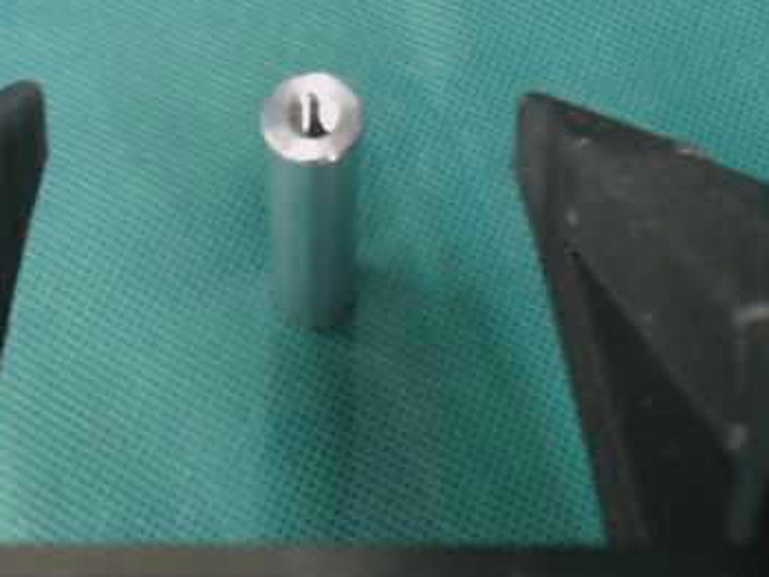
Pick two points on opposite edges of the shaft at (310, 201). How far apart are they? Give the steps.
Actual size ≈ 1.1 cm
Opposite edges: (267, 201), (355, 201)
Size in the image = 355 − 267 = 88 px
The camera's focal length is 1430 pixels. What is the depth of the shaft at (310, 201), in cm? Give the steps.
Depth = focal length × actual size ÷ size in the image = 1430 × 1.1 ÷ 88 = 17.9 cm
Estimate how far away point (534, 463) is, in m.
0.188
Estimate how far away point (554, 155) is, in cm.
14.6
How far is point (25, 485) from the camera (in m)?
0.188
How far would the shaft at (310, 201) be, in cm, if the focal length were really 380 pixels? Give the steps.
Depth = focal length × actual size ÷ size in the image = 380 × 1.1 ÷ 88 = 4.8 cm
